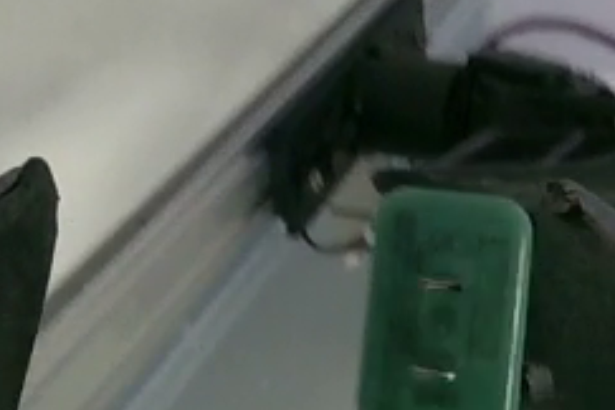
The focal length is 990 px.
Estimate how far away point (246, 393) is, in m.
0.532
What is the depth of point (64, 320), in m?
0.370
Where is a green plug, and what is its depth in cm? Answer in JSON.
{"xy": [446, 317], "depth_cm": 16.2}
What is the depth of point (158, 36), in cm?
40.4
